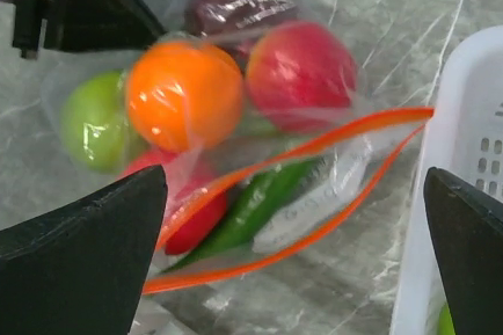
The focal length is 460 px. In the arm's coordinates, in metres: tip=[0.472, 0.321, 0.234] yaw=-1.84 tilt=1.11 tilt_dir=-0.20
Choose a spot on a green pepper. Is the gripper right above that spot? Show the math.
Green pepper: pixel (270, 188)
Where the gripper would land: (339, 206)
Gap right in the image ≈ -0.044 m
Gap up in the image ≈ 0.011 m
Image right, in the arm's axes = (cos(yaw), sin(yaw)) = (cos(-1.84), sin(-1.84)) = (-0.266, -0.964)
Image up, in the arm's axes = (-sin(yaw), cos(yaw)) = (0.964, -0.266)
Move = gap right · image right + gap up · image up = -0.044 · (-0.266, -0.964) + 0.011 · (0.964, -0.266) = (0.022, 0.039) m
New position = tip + move = (0.472, 0.321) + (0.022, 0.039) = (0.494, 0.360) m
Distance to move = √(0.022² + 0.039²) = 0.045 m
Lined up (within 0.02 m)? 0.045 ≥ 0.02, so no
